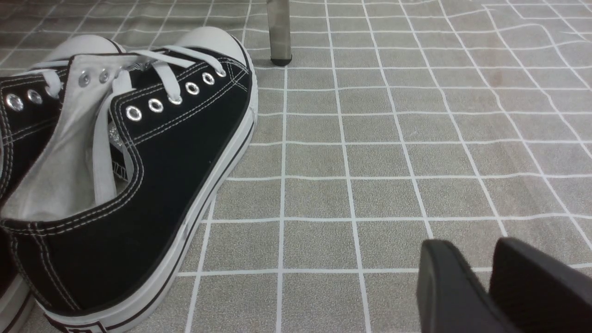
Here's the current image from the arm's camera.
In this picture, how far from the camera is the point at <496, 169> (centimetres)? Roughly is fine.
That's 32 cm.
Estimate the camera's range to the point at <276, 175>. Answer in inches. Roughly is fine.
Roughly 13 in from the viewpoint.
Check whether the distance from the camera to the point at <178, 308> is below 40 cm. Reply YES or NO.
YES.
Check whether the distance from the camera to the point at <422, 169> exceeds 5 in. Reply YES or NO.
YES.
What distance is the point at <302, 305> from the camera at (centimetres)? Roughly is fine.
That's 24 cm.
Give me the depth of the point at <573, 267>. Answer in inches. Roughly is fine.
10 in or so.
